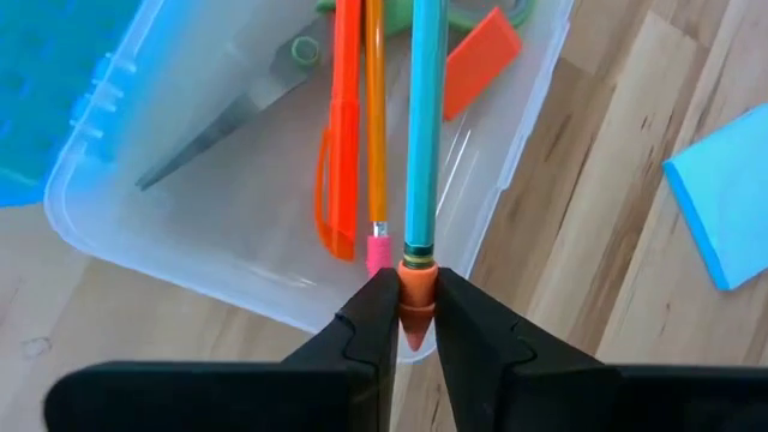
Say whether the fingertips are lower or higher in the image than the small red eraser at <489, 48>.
In the image, the fingertips appear lower than the small red eraser at <489, 48>.
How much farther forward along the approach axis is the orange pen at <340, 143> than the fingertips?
5.1 cm in the pointing direction.
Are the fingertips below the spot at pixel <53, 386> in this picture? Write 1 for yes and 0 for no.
0.
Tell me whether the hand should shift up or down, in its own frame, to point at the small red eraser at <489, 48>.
The gripper should go up.
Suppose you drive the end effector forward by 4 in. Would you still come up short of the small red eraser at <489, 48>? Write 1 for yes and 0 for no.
0
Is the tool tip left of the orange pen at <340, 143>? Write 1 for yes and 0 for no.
0
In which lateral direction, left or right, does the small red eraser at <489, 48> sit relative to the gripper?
Right for the small red eraser at <489, 48>.
